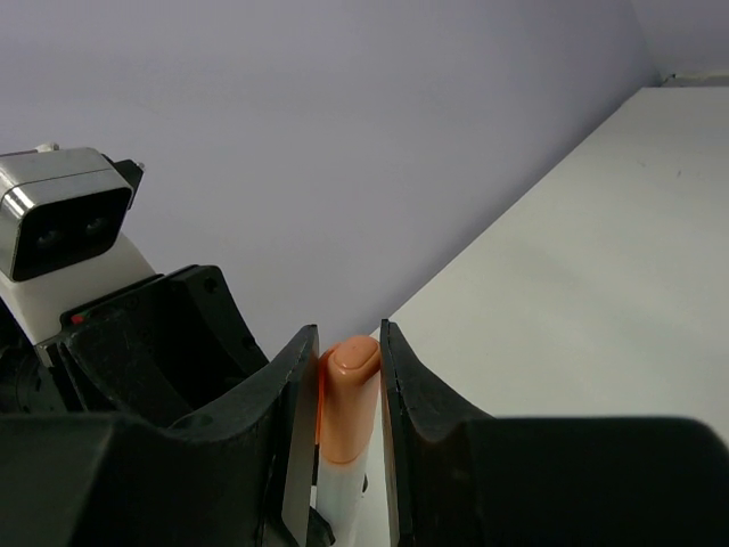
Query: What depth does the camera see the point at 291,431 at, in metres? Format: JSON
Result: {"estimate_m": 0.089}
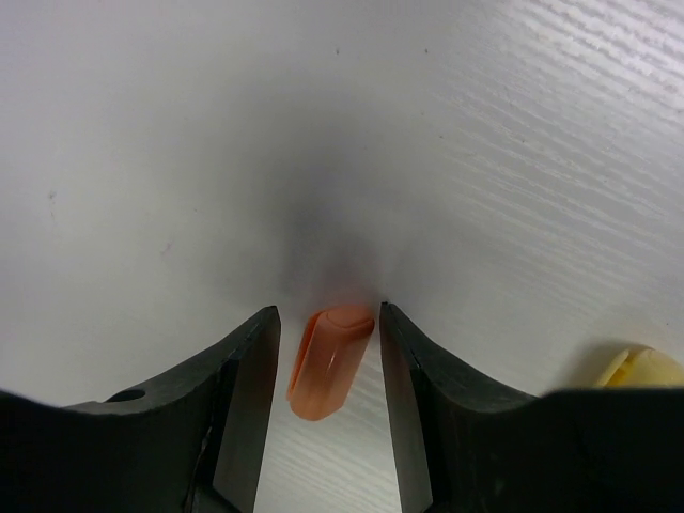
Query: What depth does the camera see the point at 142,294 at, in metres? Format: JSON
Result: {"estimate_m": 0.168}
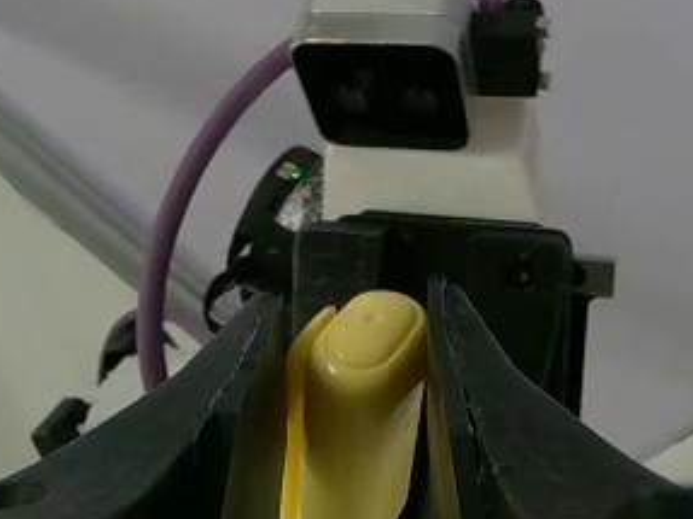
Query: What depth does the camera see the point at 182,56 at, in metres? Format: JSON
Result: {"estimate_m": 0.686}
